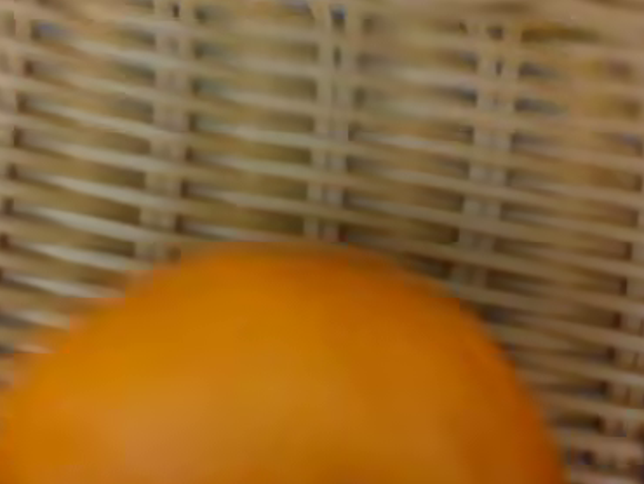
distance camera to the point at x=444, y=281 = 171 millimetres.
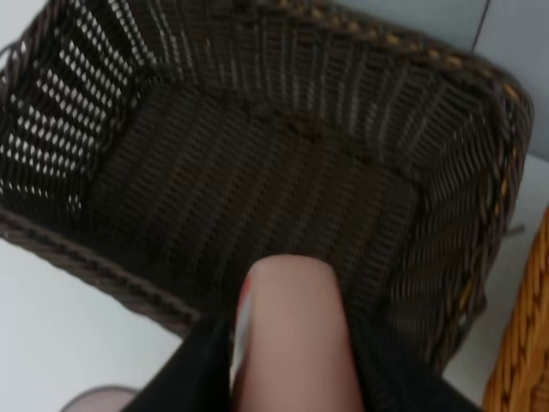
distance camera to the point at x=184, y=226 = 409 millimetres.
